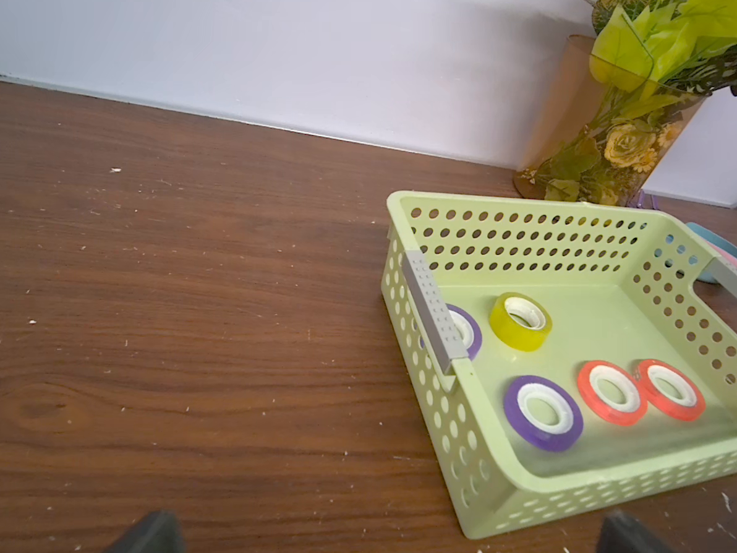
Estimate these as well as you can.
the purple tape roll at x=553, y=438 lateral side: Right
L/R of the red tape roll at x=685, y=407 w.r.t. gripper: Right
fingertip plane to the red tape roll at x=685, y=407: 19.4 cm
